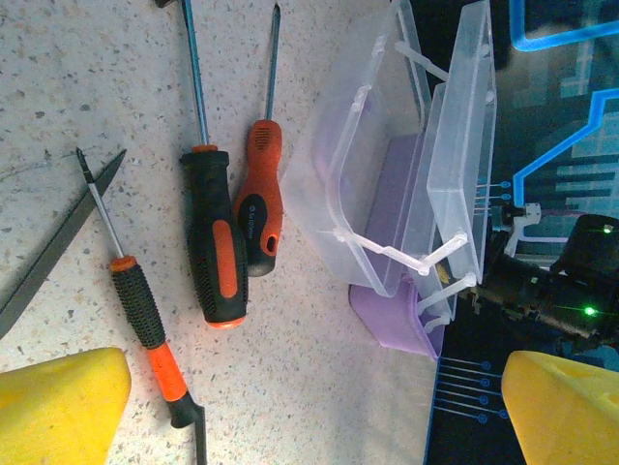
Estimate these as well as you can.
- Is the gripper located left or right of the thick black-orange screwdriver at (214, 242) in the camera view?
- Right.
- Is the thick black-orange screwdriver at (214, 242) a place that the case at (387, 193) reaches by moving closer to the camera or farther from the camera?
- Closer.
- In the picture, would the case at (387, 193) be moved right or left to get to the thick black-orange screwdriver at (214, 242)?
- Left.
